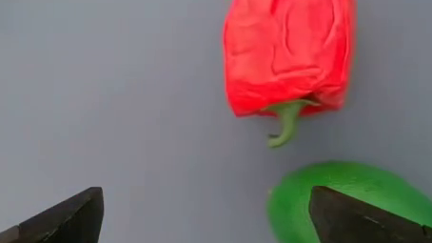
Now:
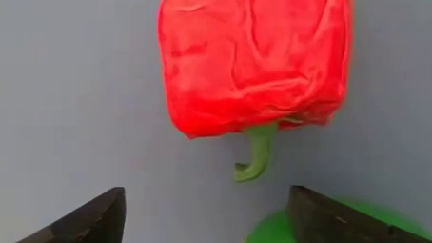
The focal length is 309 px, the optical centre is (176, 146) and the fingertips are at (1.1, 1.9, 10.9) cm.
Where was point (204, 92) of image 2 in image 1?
[251, 78]
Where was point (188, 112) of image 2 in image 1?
[240, 92]
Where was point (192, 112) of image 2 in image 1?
[243, 92]
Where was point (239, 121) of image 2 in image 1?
[274, 97]
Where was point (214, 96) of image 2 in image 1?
[258, 81]
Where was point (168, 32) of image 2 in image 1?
[230, 40]
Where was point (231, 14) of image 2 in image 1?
[272, 29]
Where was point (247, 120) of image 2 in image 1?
[280, 97]
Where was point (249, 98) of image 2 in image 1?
[282, 81]
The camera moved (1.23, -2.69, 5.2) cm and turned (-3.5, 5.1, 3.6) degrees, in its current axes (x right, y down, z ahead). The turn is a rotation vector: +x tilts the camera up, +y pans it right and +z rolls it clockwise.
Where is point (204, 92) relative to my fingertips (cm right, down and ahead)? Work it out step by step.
In image 1: (251, 78)
Lens distortion: small
Corrected for the turn = (251, 78) rotated by (3.5, -5.1, -3.6) degrees = (218, 56)
Parallax in y = 56 − 92 = -36 px
Pixels from centre = 56 − 146 = -90 px
Depth = (focal length × move down − pixels from centre × move ahead) / parallax = (309 × (-2.69) − (-90) × 5.2) / (-36) = (-831.21 − (-468)) / (-36) = -363.21 / (-36) = 10.1 cm
Right of the camera = (x − centre x) × depth / focal length = (204 − 176) × 10.1 / 309 = 0.9 cm
Down from the camera = (y − centre y) × depth / focal length = (92 − 146) × 10.1 / 309 = -1.8 cm
From the fingertips = (right, down, depth) − fingertips = (0.9, -1.8, 10.1) − (1.1, 1.9, 10.9) = (-0.2, -3.7, -0.8) cm
Between the fingers? no
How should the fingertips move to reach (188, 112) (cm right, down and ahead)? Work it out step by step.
In image 1: (240, 92)
Lens distortion: small
Corrected for the turn = (240, 92) rotated by (3.5, -5.1, -3.6) degrees = (208, 70)
Parallax in y = 70 − 112 = -42 px
Pixels from centre = 70 − 146 = -76 px
Depth = (focal length × move down − pixels from centre × move ahead) / parallax = (309 × (-2.69) − (-76) × 5.2) / (-42) = (-831.21 − (-395.2)) / (-42) = -436.01 / (-42) = 10.4 cm
Right of the camera = (x − centre x) × depth / focal length = (188 − 176) × 10.4 / 309 = 0.4 cm
Down from the camera = (y − centre y) × depth / focal length = (112 − 146) × 10.4 / 309 = -1.1 cm
From the fingertips = (right, down, depth) − fingertips = (0.4, -1.1, 10.4) − (1.1, 1.9, 10.9) = (-0.7, -3.0, -0.5) cm
Between the fingers? no
